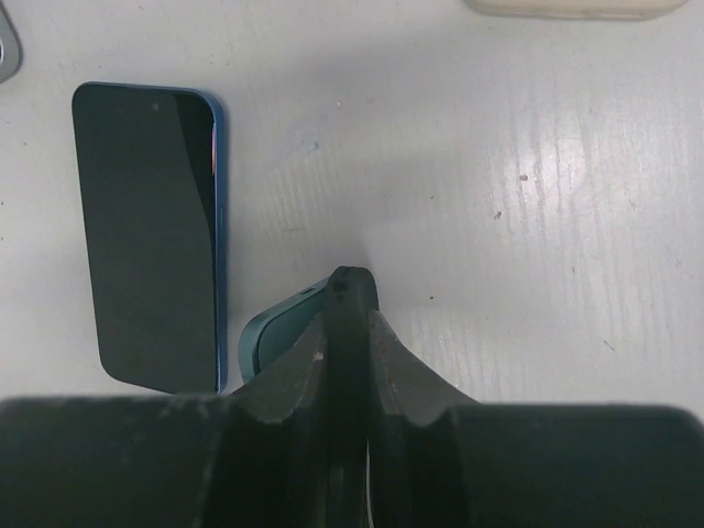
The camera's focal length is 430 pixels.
Q: The phone at pixel (150, 142) closer than 6.6 cm to the fingertips? True or false?
A: false
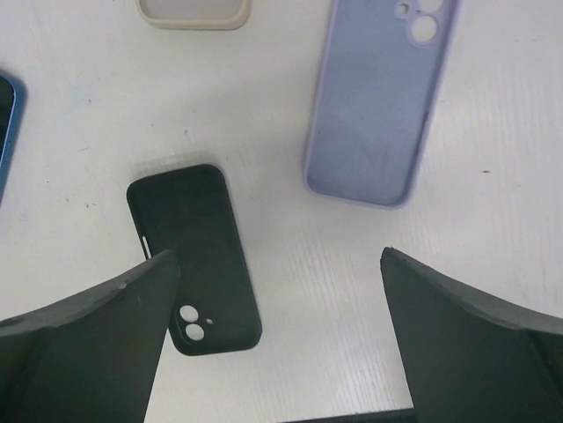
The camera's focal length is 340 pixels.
Q: The phone case at pixel (380, 75) closer than 36 cm to the fingertips? True or false?
A: true
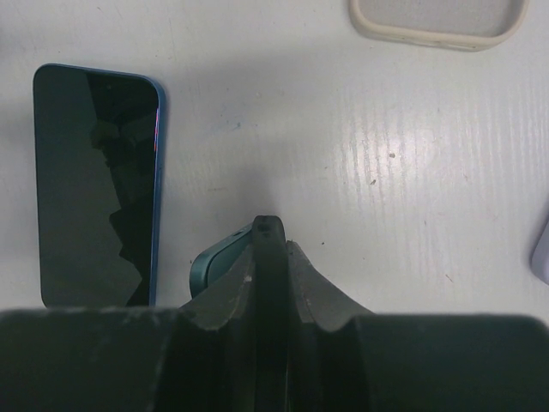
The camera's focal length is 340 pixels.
Q: The phone at pixel (98, 118) closer than 5 cm to the fingertips? True or false?
A: false
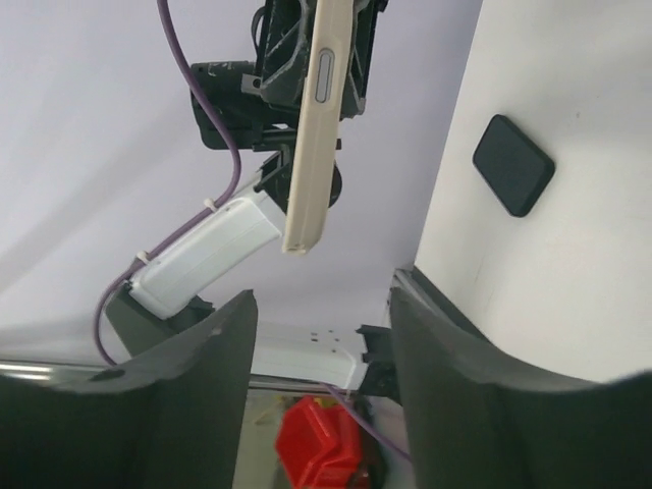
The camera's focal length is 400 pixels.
Q: The phone at pixel (517, 170) closer than 60 cm to the fingertips? True or false?
A: true
